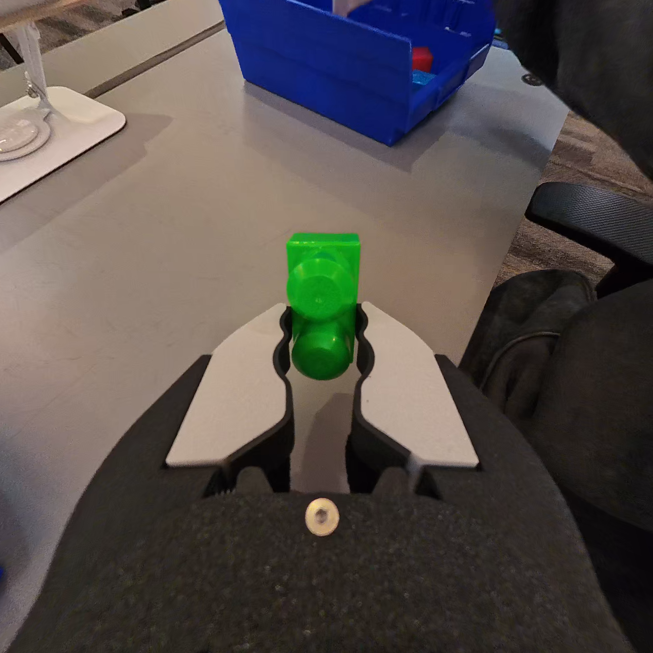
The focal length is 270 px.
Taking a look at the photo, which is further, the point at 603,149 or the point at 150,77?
the point at 603,149

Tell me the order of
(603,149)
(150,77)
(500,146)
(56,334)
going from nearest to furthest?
(56,334) < (500,146) < (150,77) < (603,149)

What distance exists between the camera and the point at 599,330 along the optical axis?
0.724 feet

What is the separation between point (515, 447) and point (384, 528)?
39 millimetres

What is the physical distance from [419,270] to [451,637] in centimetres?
25.5

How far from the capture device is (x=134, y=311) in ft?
0.793

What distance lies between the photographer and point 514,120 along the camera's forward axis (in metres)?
0.370

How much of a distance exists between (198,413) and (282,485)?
0.140 metres

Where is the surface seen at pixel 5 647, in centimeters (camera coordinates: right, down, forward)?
(-17.5, 17.5, 14.9)

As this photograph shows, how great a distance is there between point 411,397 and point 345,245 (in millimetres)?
67

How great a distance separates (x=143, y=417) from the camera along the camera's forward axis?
0.072 m

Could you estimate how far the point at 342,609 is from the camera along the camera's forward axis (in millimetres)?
39

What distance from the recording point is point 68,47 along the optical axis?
0.453 m

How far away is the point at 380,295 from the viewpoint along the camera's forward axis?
0.250 meters

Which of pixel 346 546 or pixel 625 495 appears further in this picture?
pixel 625 495

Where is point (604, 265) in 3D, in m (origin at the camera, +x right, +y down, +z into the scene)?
(1.162, -0.257, 1.145)

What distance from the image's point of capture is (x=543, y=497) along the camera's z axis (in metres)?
0.056
